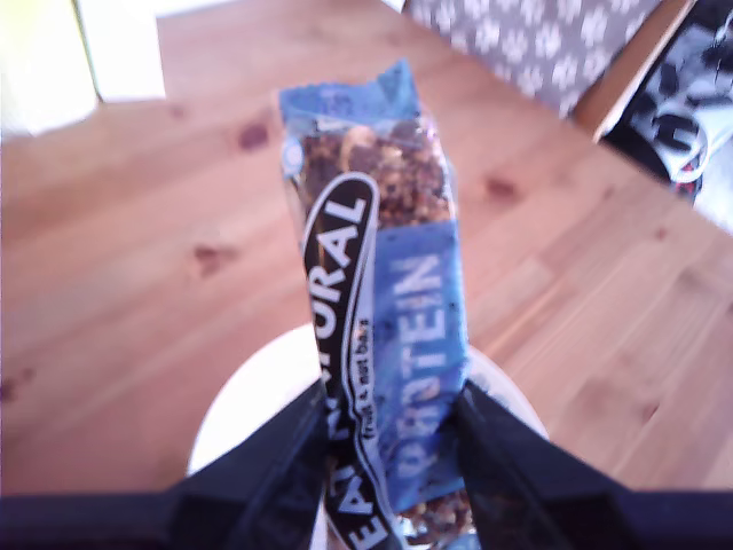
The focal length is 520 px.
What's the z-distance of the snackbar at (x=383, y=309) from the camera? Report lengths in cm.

The snackbar at (x=383, y=309) sits about 11.6 cm away.

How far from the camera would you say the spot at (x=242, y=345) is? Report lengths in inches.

That's 13.2 in.

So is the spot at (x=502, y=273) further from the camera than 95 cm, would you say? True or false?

False.

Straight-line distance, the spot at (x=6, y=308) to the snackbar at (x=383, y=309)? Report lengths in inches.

About 12.2 in apart.

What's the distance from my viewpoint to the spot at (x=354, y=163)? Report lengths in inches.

Roughly 4.4 in from the viewpoint.

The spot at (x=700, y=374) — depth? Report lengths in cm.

Around 38.3 cm.

